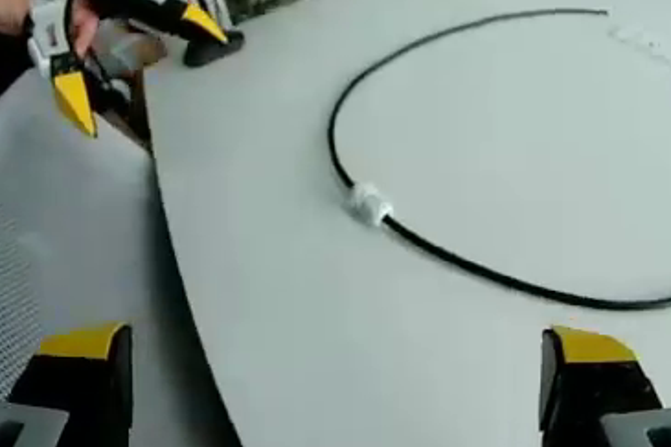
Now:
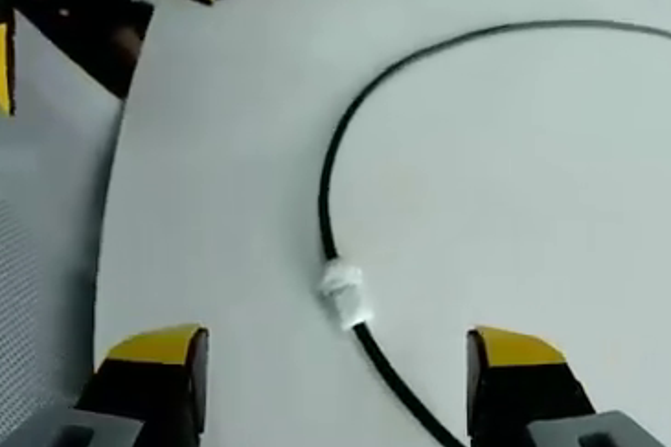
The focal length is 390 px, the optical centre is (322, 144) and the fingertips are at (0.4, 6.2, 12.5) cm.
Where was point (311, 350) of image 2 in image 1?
[356, 245]
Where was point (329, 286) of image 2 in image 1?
[358, 202]
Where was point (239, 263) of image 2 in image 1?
[284, 214]
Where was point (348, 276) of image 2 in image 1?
[367, 190]
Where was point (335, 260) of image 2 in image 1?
[355, 186]
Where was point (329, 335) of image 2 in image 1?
[365, 233]
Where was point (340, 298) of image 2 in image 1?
[366, 205]
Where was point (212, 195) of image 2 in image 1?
[249, 185]
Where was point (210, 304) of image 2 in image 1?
[266, 248]
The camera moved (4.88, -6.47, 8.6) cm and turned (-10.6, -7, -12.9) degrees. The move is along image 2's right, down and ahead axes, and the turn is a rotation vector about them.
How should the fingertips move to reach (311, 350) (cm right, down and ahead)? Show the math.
In image 1: (356, 245)
Lens distortion: too large to triangulate
Estimated depth ≈ 16.3 cm
Right of the camera ≈ -0.5 cm
Down from the camera ≈ 9.6 cm
Offset = (right, down, depth) - fingertips = (-0.5, 9.6, 16.3) - (0.4, 6.2, 12.5) = (-0.9, 3.4, 3.8) cm
If I closed now, would that point be between the fingertips? no
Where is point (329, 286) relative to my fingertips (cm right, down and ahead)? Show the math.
In image 1: (358, 202)
Lens distortion: small
Corrected for the turn = (358, 202) rotated by (10.6, 7, 12.9) degrees = (400, 142)
Disparity in y = 142 - 286 = -144 px
Pixels from centre = 142 - 144 = -2 px
Depth = (focal length · move down - pixels from centre · move ahead) / disparity = (390 · (-6.47) - (-2) · 8.6) / (-144) = (-2523.3 - (-17.2)) / (-144) = -2506.1 / (-144) = 17.4 cm
Right of the camera ≈ 0.3 cm
Down from the camera ≈ 6.6 cm
Offset = (right, down, depth) - fingertips = (0.3, 6.6, 17.4) - (0.4, 6.2, 12.5) = (-0.1, 0.4, 4.9) cm
If I closed now, would that point be between the fingertips? no
